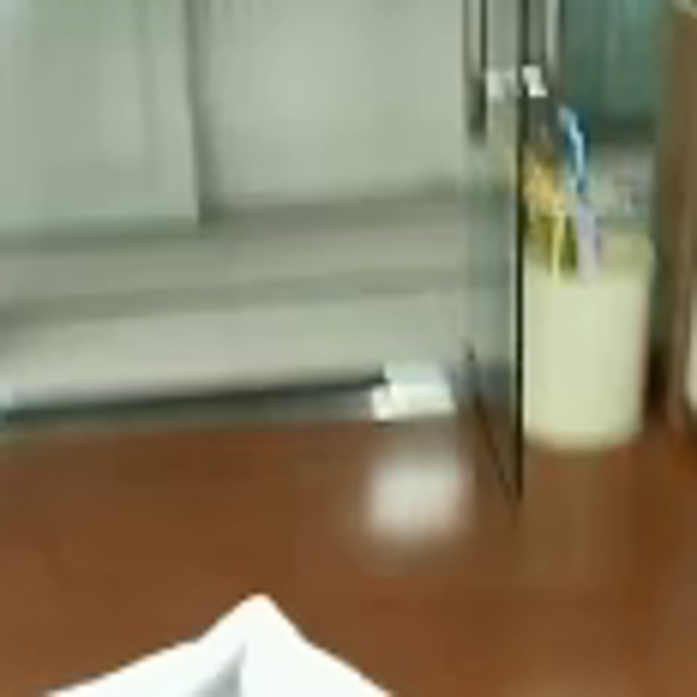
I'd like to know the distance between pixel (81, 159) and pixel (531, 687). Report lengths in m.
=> 0.931 metres
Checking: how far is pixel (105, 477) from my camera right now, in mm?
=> 1543 millimetres
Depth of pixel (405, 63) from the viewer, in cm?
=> 174.7 centimetres
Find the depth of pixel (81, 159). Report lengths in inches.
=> 68.9 inches
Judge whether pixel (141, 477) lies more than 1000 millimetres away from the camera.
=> yes
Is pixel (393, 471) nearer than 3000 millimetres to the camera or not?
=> yes
